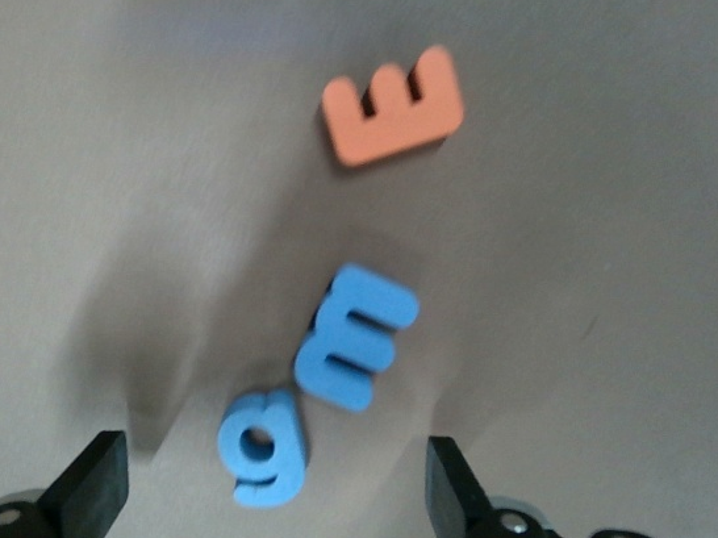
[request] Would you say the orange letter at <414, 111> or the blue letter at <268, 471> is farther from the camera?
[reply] blue letter
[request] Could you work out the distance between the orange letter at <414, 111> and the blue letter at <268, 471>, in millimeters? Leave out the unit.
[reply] 107
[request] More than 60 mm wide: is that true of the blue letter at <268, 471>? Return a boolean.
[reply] False
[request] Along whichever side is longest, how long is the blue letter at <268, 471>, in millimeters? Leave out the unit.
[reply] 34
